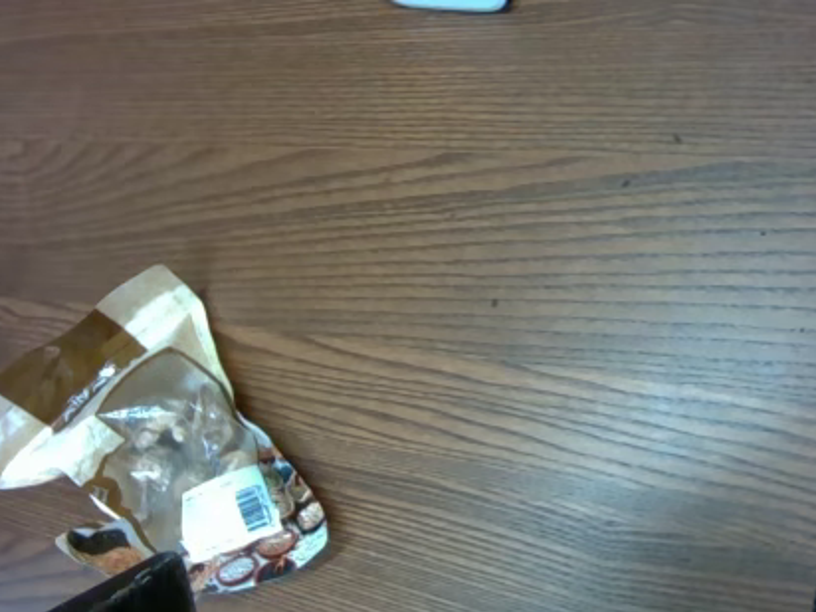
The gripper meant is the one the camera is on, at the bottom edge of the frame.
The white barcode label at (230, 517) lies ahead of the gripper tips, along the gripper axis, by 21 centimetres.
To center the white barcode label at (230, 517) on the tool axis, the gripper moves 15 centimetres to the left and 16 centimetres down.
